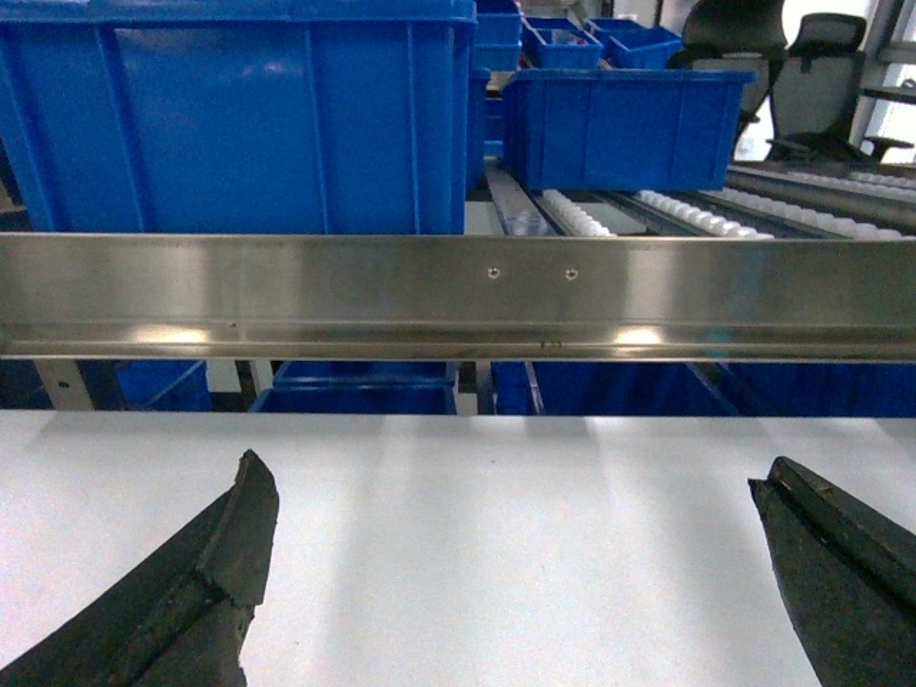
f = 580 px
> how much sideways and how much vertical for the gripper to target the large deep blue crate located at (176, 115)
Report lengths in cm. Round it.
left by 21 cm, then up by 1 cm
> In the direction the gripper is pointing, how far off is the large deep blue crate located at (176, 115) (cm)? Round it.
approx. 35 cm
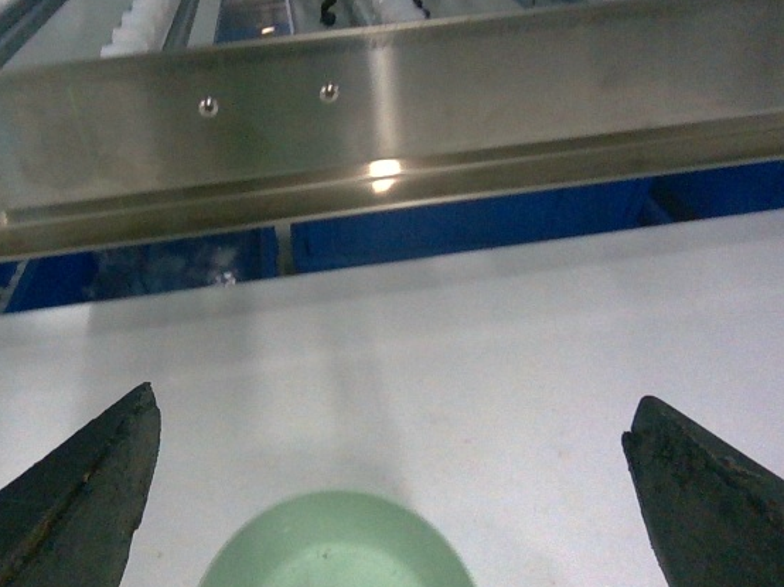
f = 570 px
> how much sideways and how much vertical for the gripper to target the green bowl
Report lengths in cm. Round it.
left by 2 cm, then down by 18 cm
> In the direction the gripper is pointing, how far off is the green bowl (cm)? Round it.
approx. 10 cm
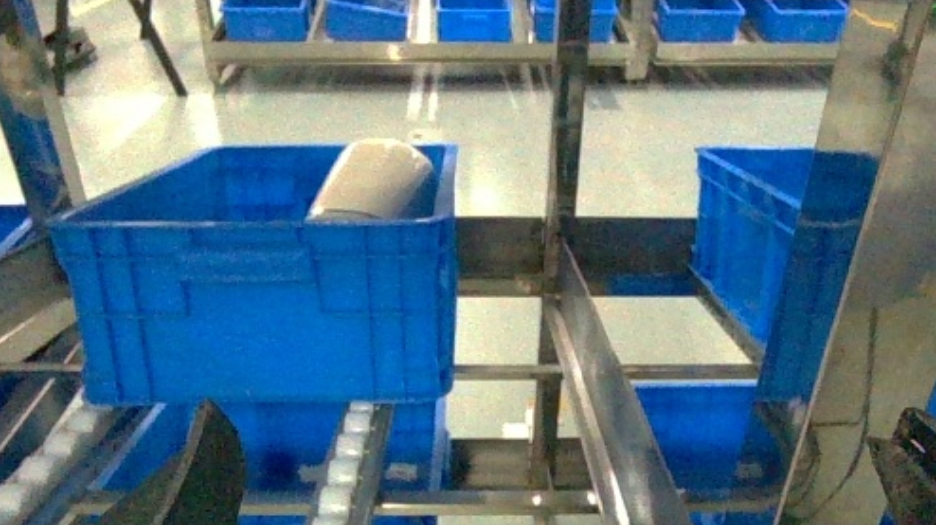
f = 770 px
> how much sideways and how much vertical for the gripper to target the stainless-steel rack located at (935, 97)
Report lengths in cm. Round it.
right by 10 cm, then up by 1 cm
> In the direction the gripper is pointing, how far off is the stainless-steel rack located at (935, 97) (cm)? Round it.
approx. 10 cm
